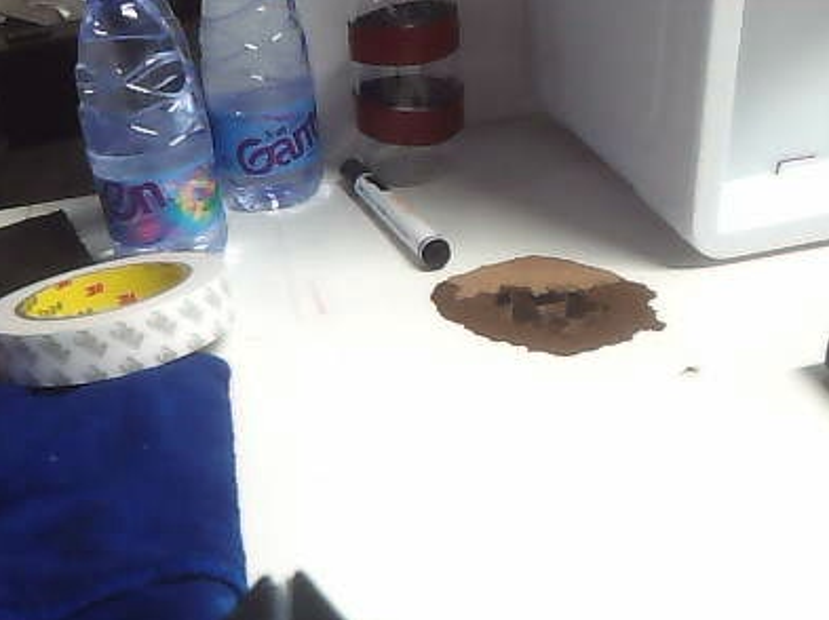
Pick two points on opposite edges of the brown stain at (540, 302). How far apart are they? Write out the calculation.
Real span ≈ 10.9 cm
Edge pixels: (441, 283), (663, 327)
Span in pixels = √((663 − 441)² + (327 − 283)²) = 226 px
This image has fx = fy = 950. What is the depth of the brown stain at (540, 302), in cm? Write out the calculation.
Depth = focal length × real span / span in pixels = 950 × 10.9 / 226 = 45.8 cm
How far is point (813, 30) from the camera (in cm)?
42.8
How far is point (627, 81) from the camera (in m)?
0.496
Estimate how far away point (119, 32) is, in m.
0.497
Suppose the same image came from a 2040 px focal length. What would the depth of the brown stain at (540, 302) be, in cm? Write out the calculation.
Depth = focal length × real span / span in pixels = 2040 × 10.9 / 226 = 98.4 cm
